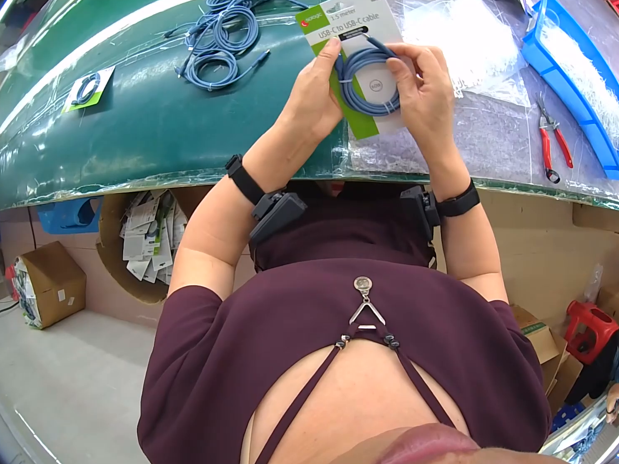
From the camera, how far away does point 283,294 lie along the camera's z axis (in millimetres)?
224

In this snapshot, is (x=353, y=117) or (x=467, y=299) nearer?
(x=467, y=299)

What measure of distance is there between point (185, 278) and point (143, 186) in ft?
0.784

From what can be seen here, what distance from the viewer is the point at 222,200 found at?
291 millimetres

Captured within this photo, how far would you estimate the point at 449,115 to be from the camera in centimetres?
21.5

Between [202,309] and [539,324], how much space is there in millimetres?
1397

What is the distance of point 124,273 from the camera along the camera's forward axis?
829mm

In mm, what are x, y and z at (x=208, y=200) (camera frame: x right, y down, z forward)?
(-126, -39, 301)

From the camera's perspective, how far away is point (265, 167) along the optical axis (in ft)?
0.897

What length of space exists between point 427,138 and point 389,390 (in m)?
0.240

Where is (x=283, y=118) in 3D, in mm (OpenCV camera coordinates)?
(-29, -120, 253)

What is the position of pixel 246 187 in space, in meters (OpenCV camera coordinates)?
(-0.074, -0.051, 0.289)

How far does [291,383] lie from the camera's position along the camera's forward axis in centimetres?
16.3

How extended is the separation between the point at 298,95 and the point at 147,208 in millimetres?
827

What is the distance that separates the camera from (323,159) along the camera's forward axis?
35.5 cm

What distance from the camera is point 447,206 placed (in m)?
0.275

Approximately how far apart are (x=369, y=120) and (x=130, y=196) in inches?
39.01

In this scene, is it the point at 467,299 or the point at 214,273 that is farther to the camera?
the point at 214,273

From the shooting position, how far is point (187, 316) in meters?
0.218

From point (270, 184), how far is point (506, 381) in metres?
0.316
